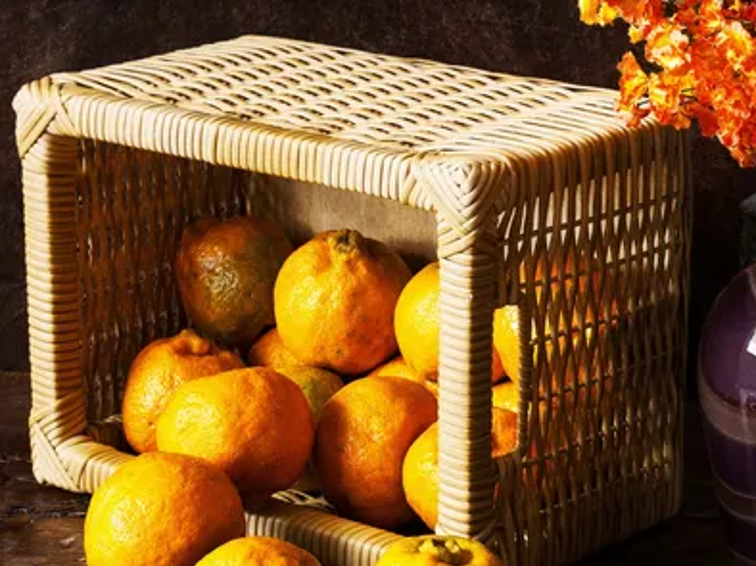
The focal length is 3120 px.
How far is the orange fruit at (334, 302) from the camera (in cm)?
159.9
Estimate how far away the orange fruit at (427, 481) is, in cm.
150.4
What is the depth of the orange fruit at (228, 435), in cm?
151.1
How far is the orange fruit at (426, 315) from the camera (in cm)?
156.2
